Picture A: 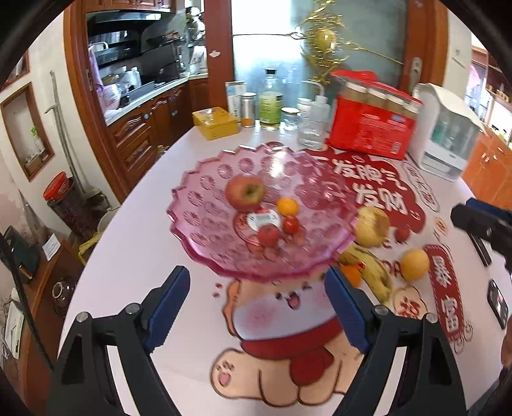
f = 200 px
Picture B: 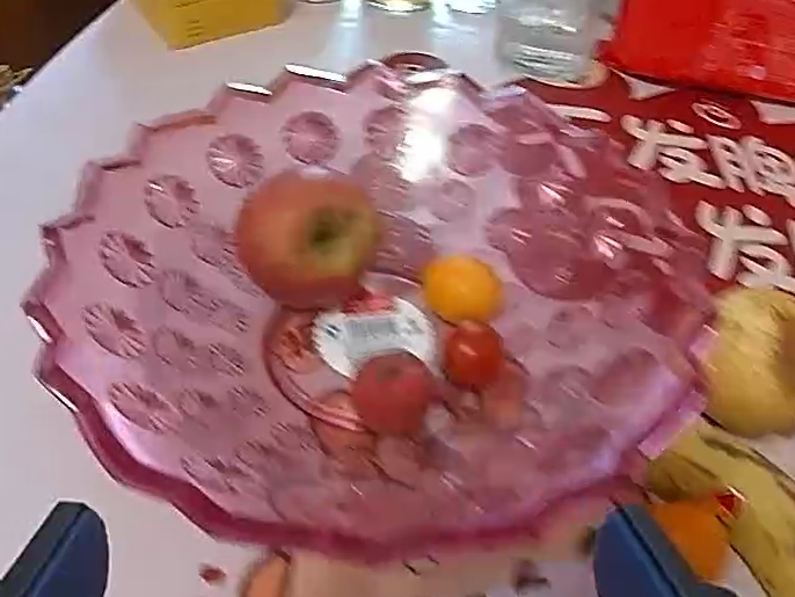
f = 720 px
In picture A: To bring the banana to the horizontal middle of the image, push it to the left.
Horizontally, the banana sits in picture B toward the right.
